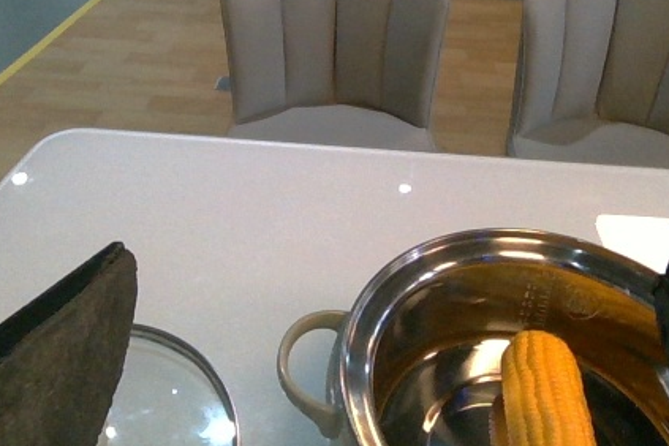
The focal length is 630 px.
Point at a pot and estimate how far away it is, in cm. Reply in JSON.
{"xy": [362, 326], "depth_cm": 37.6}
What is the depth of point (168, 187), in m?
0.729
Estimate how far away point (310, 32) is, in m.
1.405
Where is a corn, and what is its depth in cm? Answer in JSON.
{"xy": [552, 415], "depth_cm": 32.9}
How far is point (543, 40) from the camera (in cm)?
129.1
